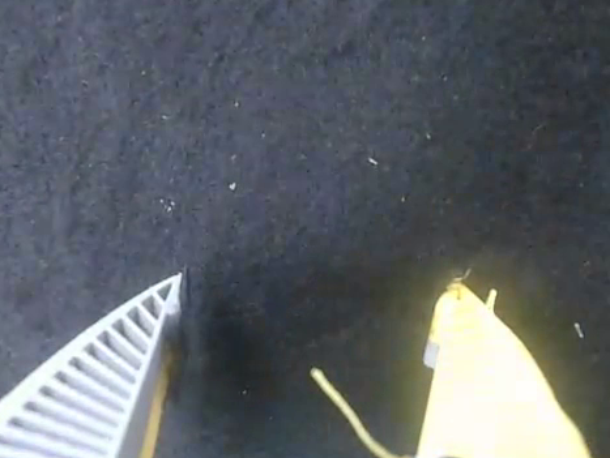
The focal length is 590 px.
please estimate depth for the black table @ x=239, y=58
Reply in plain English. 0.139 m from the camera.
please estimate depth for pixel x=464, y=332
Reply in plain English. 0.113 m from the camera.
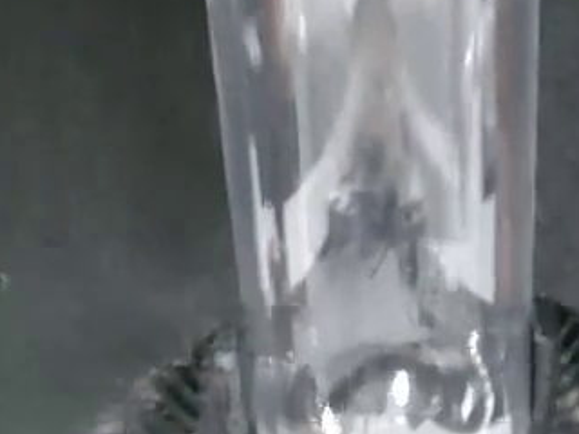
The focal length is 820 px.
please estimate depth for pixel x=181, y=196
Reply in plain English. 0.140 m from the camera.
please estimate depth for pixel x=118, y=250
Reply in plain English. 0.144 m from the camera.
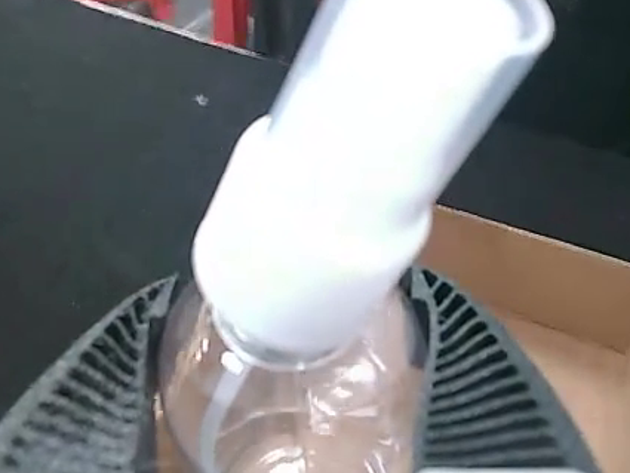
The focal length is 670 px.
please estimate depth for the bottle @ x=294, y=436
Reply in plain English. 0.104 m from the camera.
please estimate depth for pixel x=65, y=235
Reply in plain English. 0.343 m from the camera.
